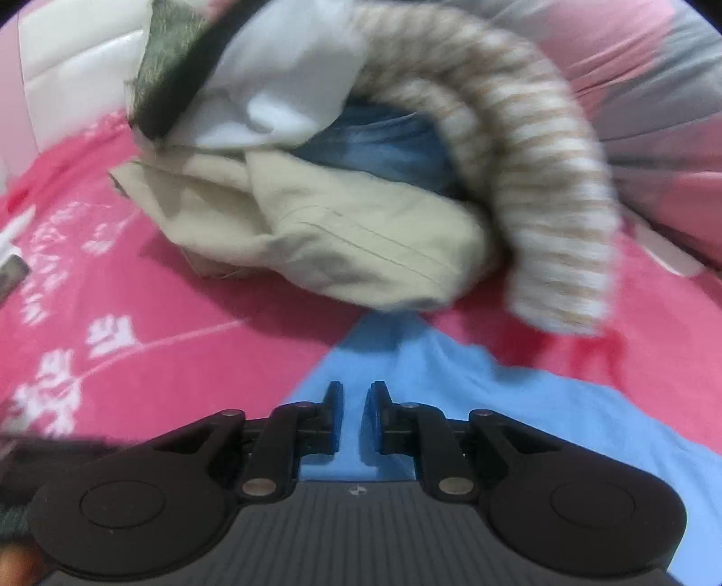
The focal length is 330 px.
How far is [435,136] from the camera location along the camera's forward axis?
0.148m

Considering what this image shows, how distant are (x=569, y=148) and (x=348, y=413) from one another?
5.60 inches

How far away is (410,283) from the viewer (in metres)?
0.135

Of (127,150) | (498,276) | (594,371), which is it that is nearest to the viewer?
(594,371)

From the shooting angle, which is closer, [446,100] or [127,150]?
[446,100]

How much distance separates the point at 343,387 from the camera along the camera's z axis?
0.145m

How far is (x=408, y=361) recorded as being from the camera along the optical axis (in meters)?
0.154

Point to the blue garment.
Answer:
[497,406]

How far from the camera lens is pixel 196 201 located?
0.506 feet

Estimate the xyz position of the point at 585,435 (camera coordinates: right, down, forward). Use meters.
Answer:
(0.100, 0.055, 0.118)

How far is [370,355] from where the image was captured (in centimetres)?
15.8

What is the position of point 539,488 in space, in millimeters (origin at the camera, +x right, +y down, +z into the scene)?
(37, 37, 56)

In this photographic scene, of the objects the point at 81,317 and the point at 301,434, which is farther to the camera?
the point at 81,317

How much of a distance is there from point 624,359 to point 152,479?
0.222m

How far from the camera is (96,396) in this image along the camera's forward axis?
12.9 cm

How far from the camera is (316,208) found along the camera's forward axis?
0.130m

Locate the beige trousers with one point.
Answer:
[361, 244]

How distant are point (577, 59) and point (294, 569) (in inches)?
14.11
